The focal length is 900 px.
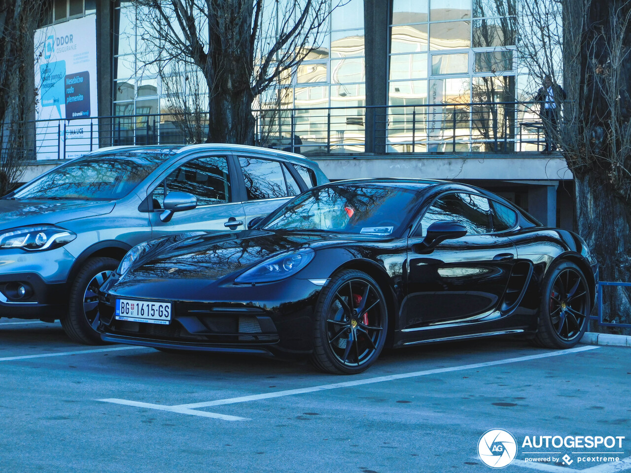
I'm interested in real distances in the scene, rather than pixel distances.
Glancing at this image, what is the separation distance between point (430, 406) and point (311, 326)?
3.46 ft

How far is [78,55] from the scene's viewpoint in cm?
2978

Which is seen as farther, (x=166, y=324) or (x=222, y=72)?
(x=222, y=72)

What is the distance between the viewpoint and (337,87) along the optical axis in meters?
24.0

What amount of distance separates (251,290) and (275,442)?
173cm

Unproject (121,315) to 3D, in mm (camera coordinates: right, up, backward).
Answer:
(-1311, -531, -6082)

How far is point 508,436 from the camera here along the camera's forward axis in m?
4.31

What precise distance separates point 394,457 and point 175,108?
13.8 meters

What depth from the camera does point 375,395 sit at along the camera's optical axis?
5.31 m

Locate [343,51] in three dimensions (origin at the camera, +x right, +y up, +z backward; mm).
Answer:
(741, 4914, -23953)

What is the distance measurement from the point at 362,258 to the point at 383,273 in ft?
0.77

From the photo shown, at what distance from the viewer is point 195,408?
4.77 m

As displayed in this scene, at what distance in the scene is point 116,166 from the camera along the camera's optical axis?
8.20 m

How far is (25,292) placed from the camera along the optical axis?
7059 millimetres

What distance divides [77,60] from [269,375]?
1020 inches

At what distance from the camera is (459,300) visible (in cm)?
675

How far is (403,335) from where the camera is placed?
20.8 ft

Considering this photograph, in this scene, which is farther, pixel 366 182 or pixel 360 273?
pixel 366 182

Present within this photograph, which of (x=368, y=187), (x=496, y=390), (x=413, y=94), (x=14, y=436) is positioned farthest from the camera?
(x=413, y=94)

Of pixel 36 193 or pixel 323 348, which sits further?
pixel 36 193

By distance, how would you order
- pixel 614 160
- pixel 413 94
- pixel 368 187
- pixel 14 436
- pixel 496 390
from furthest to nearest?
pixel 413 94 → pixel 614 160 → pixel 368 187 → pixel 496 390 → pixel 14 436

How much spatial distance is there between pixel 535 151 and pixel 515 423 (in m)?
13.4

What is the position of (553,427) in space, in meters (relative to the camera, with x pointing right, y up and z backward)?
(1.21, -0.97, -4.57)
